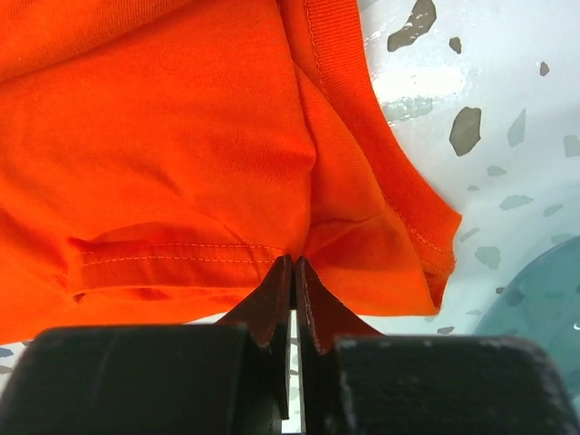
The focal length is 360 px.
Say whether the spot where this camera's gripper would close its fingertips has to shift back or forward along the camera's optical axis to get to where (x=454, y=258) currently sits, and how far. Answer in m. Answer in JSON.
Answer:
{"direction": "forward", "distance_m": 0.022}

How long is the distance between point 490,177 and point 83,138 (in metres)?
0.169

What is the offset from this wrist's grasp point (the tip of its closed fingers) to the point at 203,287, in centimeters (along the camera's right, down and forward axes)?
(-4.1, 1.1, 1.3)

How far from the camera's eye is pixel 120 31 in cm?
10.9

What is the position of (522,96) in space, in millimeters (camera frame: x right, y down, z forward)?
(86, -48, 134)

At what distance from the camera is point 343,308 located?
0.091m

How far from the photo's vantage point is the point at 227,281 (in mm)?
161

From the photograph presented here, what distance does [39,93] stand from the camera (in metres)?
0.128

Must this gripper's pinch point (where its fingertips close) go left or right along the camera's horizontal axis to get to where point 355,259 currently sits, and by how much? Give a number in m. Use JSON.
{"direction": "right", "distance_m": 0.027}

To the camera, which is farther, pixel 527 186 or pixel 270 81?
pixel 527 186

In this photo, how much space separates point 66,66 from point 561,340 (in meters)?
0.294

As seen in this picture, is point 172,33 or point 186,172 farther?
point 186,172

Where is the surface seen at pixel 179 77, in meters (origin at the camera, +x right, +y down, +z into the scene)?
(-0.042, -0.052, 0.126)

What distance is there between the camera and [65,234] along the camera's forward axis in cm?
16.1

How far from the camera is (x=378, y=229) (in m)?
0.154

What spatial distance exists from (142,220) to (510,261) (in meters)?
0.183

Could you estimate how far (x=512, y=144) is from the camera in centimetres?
14.6

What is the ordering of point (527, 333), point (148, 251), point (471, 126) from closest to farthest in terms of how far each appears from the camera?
point (471, 126)
point (148, 251)
point (527, 333)

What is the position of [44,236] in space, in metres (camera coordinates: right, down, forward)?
(-0.116, 0.006, 0.162)

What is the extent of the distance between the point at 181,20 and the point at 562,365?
0.296 meters

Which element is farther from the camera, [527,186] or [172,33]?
[527,186]

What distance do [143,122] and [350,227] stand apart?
0.093 m

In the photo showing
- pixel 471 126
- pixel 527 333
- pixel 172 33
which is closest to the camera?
pixel 172 33

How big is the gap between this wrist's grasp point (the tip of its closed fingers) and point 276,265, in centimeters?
1.7

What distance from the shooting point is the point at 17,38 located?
106 mm

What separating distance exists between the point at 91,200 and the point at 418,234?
144 mm

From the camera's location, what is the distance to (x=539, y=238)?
6.86 inches
